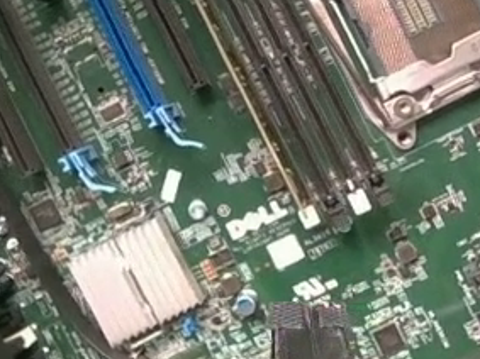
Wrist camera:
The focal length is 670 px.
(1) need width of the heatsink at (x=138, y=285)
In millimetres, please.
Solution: 44
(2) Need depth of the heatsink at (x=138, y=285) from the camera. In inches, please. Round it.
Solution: 11
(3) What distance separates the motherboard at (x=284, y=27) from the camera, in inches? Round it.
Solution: 11
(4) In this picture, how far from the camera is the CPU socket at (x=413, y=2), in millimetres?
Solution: 278
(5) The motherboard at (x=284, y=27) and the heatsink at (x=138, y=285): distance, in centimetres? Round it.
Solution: 12
